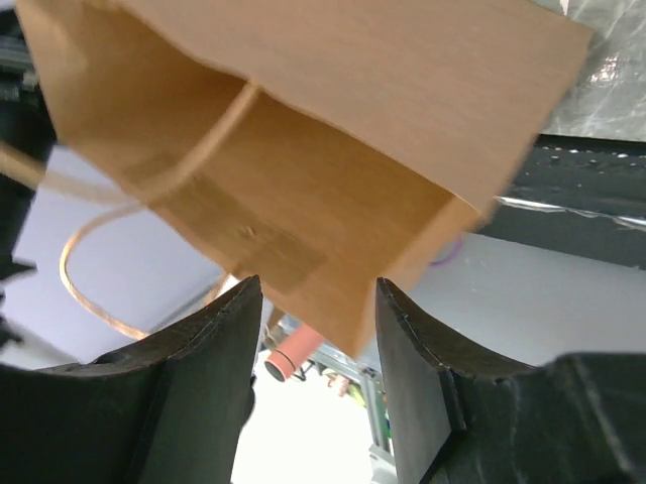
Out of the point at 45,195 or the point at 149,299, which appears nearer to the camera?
the point at 45,195

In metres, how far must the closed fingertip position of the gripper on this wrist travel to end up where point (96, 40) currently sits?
0.25

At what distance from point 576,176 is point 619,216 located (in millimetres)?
53

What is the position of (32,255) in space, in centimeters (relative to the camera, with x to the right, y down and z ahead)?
(-40.5, 2.1, 53.4)

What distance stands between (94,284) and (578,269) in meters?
0.65

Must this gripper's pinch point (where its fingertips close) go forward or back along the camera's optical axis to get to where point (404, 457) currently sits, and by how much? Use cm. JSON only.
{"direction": "back", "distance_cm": 5.9}

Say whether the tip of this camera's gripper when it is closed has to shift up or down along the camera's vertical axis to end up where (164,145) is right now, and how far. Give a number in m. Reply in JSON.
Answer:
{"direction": "up", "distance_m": 0.090}

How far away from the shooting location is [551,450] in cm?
3.6

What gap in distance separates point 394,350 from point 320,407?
251.9 centimetres

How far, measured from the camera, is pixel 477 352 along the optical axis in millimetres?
82

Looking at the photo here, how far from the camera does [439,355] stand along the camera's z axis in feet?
0.26

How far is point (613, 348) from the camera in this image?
1.472 ft

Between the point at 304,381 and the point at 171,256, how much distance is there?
2.09 metres

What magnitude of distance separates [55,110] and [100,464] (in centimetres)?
29.2

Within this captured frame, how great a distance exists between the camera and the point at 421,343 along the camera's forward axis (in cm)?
8.7

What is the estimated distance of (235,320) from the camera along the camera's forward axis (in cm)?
11.2

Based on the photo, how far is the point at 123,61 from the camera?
288 millimetres

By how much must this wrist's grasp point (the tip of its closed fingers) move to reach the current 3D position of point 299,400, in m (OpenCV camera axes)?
(-0.189, 0.986, 2.319)

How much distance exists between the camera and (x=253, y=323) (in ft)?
0.44

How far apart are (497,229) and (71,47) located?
0.44 metres

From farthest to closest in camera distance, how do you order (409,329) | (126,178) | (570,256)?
(570,256), (126,178), (409,329)

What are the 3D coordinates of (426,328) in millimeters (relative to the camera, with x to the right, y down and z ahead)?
(24, 22, 97)

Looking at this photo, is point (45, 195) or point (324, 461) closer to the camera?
point (45, 195)

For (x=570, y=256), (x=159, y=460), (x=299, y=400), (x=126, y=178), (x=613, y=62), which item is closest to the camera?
(x=159, y=460)

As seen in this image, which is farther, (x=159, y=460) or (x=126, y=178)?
(x=126, y=178)

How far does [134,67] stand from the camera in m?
0.30

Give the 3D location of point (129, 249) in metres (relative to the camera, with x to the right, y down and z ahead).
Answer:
(-0.324, 0.016, 0.637)
